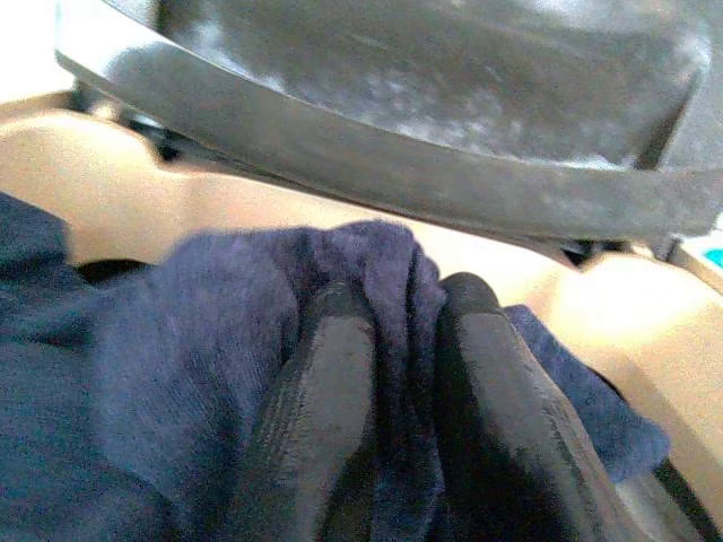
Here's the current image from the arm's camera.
- further back: the spot at pixel <249, 324> or the spot at pixel <542, 45>: the spot at pixel <542, 45>
- est. distance the navy garment at <205, 374> to the spot at pixel <225, 303>: 1.3 cm
- camera-to-spot at pixel <551, 193> distance: 29.7 cm
- depth of the spot at pixel <240, 101>: 27.0 cm
- the navy garment at <205, 374> observed depth: 7.6 cm
